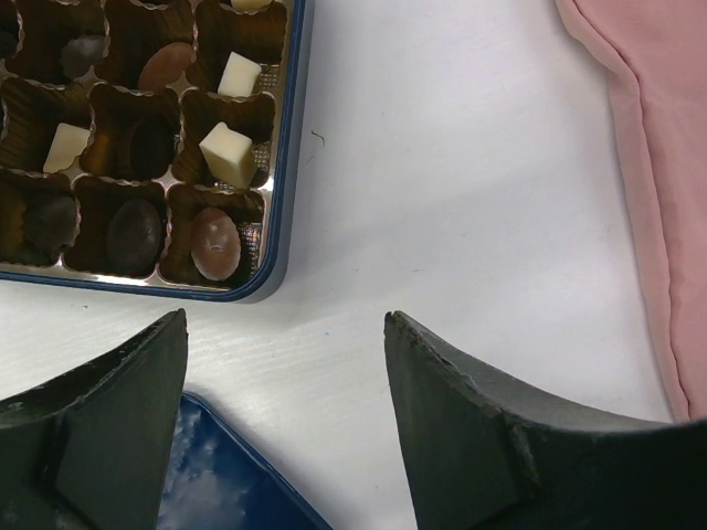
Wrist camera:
**how far in front of the tool tip is the pink cloth located at x=676, y=46, along the approach
No need to be exact.**
about 15 cm

**Quick check: fingertips to the chocolate located at x=214, y=236, along the approach axis, how far? No need to be exact.**
about 7 cm

**Measure the sideways offset of the pink cloth located at x=676, y=46 from the jaws. No need to be exact.**
right by 19 cm

**You're trying to reach the chocolate located at x=214, y=236. Move left or right?**
left

